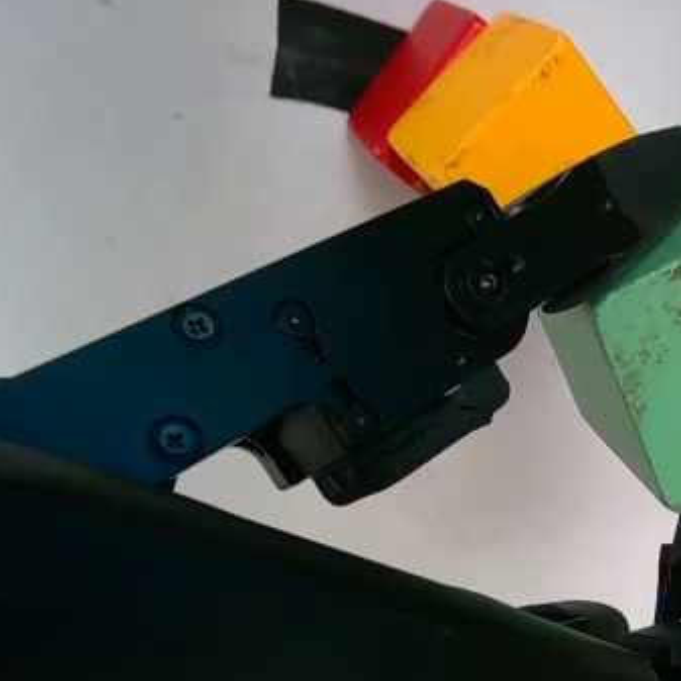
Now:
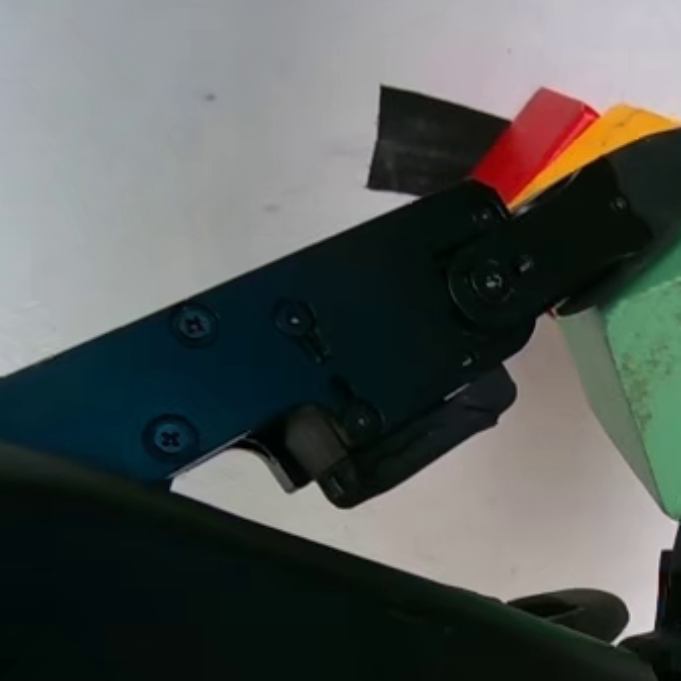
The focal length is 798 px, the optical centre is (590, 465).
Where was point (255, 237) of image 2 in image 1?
[161, 144]
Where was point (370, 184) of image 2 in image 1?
[273, 92]
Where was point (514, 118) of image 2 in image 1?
[410, 29]
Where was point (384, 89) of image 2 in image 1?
out of view
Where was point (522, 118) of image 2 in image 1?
[418, 29]
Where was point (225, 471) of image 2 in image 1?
hidden
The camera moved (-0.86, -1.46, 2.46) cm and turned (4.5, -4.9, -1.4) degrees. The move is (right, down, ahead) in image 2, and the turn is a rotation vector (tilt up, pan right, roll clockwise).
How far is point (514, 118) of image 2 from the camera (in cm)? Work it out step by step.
In image 1: (410, 29)
Lens distortion: small
Without the rotation = (410, 29) rotated by (-4.5, 4.9, 1.4) degrees = (495, 110)
Parallax in x = 495 - 514 = -19 px
Pixels from centre = 495 - 590 = -95 px
Depth = (focal length * move right - pixels from centre * move ahead) / parallax = (798 * (-0.86) - (-95) * 2.46) / (-19) = (-686.28 - (-233.7)) / (-19) = -452.58 / (-19) = 23.8 cm
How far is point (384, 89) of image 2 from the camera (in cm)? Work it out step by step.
In image 1: out of view, so can't triangulate
Estimated depth ≈ 23.0 cm
